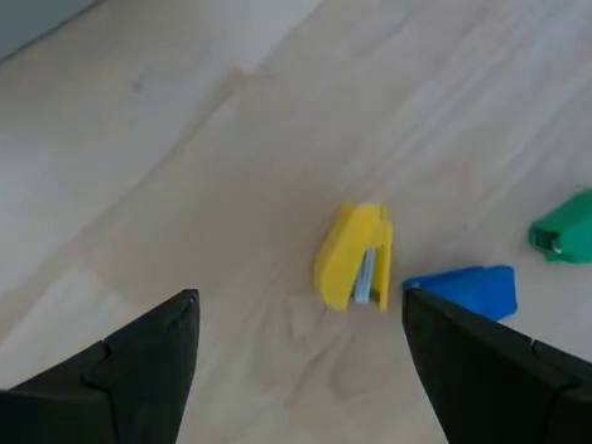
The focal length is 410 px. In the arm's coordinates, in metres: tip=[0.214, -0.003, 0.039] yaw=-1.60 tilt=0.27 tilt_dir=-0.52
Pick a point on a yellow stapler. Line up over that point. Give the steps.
Yellow stapler: at (354, 259)
Going straight down, the gripper lands at: (274, 267)
Error right in the picture ≈ 0.025 m
Error up in the picture ≈ 0.006 m
Picture right, in the arm's axes = (cos(yaw), sin(yaw)) = (cos(-1.60), sin(-1.60)) = (-0.029, -1.000)
Picture up, in the arm's axes = (-sin(yaw), cos(yaw)) = (1.000, -0.029)
Move = error right × picture right + error up × picture up = 0.025 × (-0.029, -1.000) + 0.006 × (1.000, -0.029) = (0.005, -0.025) m
New position = tip + move = (0.214, -0.003) + (0.005, -0.025) = (0.219, -0.028) m
Length of the move = √(0.005² + (-0.025)²) = 0.025 m
Already lined up (within 0.02 m)? 0.025 ≥ 0.02, so no
